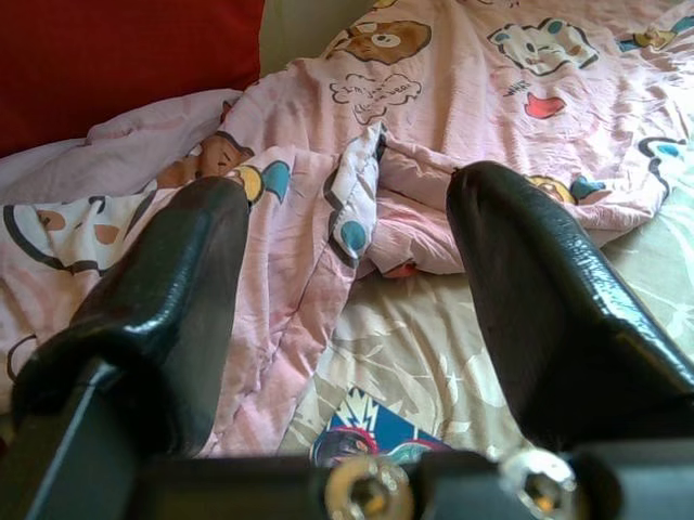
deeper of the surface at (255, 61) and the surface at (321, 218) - The surface at (255, 61)
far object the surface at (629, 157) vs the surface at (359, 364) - The surface at (629, 157)
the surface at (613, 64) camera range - 29.3 inches
